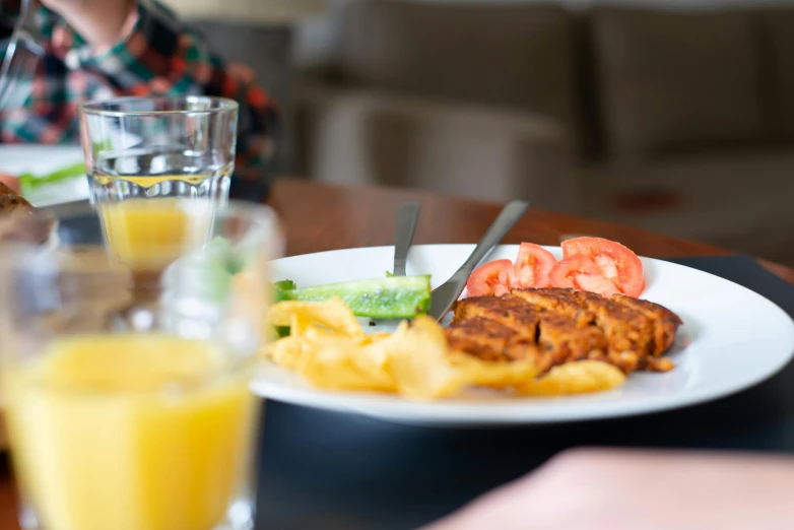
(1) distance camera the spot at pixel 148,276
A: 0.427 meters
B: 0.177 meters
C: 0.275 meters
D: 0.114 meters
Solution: A
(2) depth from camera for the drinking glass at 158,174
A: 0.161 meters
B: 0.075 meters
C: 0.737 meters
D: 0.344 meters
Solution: C
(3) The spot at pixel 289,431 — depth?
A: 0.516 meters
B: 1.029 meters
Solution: A
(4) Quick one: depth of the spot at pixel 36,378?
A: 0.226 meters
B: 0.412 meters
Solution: B
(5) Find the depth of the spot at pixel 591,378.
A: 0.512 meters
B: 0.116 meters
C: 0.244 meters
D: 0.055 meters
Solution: A
